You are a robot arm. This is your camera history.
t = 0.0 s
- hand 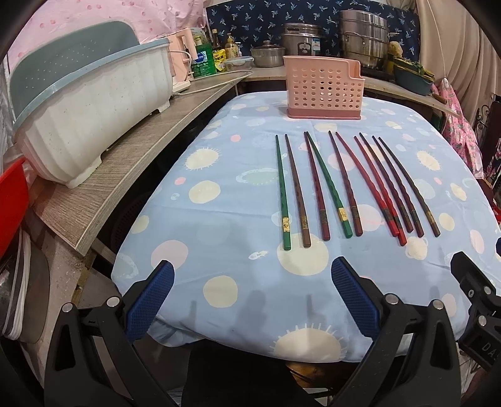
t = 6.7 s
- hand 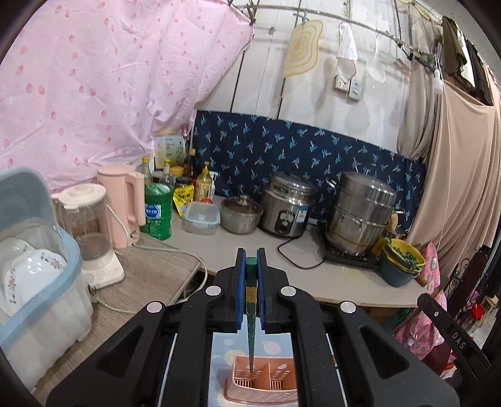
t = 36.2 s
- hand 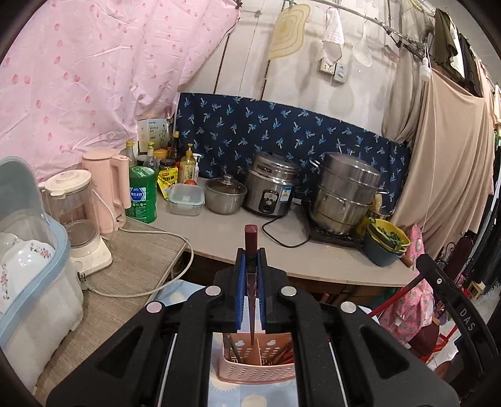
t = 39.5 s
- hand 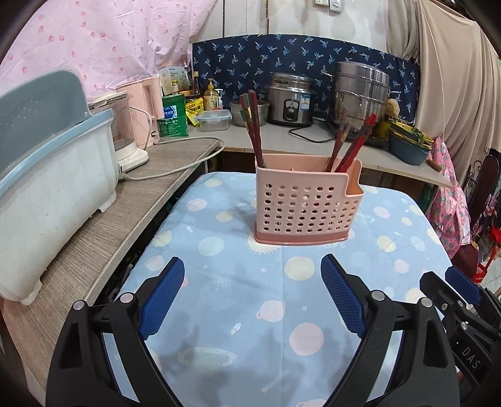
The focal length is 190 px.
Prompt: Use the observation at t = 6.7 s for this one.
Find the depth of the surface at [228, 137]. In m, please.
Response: 1.040 m

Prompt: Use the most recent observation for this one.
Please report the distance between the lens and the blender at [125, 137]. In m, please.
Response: 0.480 m

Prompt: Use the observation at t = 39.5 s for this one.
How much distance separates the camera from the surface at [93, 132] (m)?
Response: 0.222 m

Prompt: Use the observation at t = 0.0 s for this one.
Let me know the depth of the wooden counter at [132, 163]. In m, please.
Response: 0.247 m

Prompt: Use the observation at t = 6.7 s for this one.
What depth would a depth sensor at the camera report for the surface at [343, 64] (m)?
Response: 0.681 m

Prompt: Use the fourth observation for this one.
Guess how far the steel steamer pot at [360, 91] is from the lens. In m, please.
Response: 0.599 m

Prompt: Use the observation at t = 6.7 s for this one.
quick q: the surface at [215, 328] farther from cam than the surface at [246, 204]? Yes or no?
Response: No

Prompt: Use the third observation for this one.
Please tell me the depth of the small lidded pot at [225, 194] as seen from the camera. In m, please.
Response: 0.783 m

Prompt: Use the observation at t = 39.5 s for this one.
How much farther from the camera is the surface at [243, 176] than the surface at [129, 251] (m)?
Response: 0.235 m

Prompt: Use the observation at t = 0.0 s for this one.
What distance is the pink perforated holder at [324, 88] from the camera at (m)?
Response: 0.343 m

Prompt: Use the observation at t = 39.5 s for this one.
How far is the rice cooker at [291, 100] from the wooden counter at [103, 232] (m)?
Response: 0.844 m

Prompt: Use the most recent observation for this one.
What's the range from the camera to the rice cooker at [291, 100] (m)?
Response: 0.769 m

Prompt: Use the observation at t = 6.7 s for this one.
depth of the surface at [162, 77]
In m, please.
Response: 0.650 m

